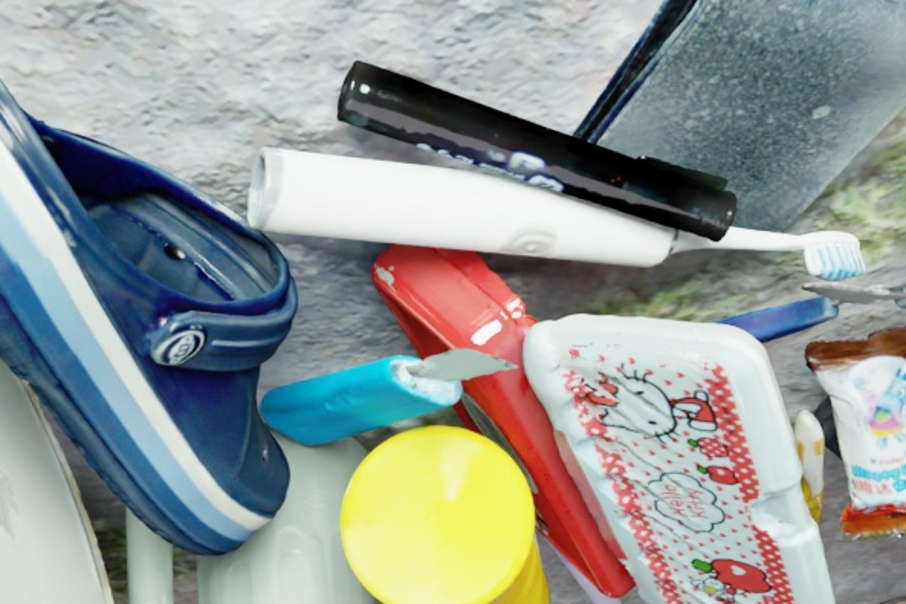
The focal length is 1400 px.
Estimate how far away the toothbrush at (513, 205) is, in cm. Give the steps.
Edge pixels: (249, 186), (863, 260)
Physical span across the line of sight ≈ 20.7 cm
Span in the image = √((863 − 249)² + (260 − 186)²) = 618 px
Distance = focal length × physical span / span in the image = 1400 × 20.7 / 618 = 46.9 cm
